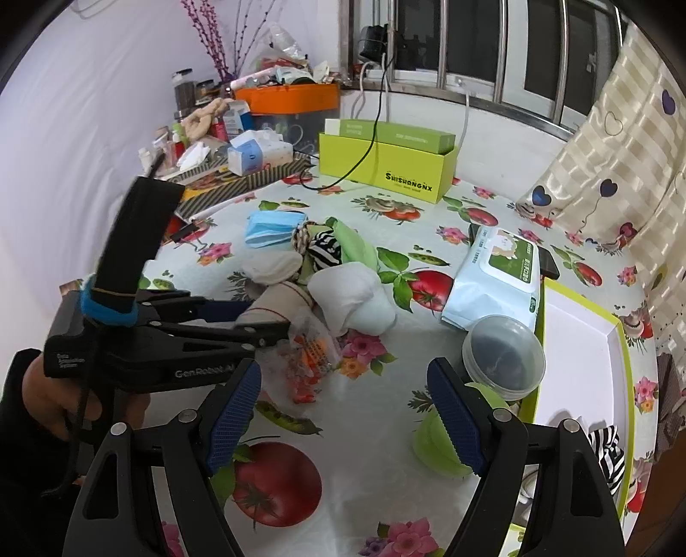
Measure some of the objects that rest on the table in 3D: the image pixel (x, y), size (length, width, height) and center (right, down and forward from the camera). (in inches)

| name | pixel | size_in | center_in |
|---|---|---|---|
| white sock | [351, 294] | [2.4, 2.2, 2.1] | [0.3, 1.1, 9.1] |

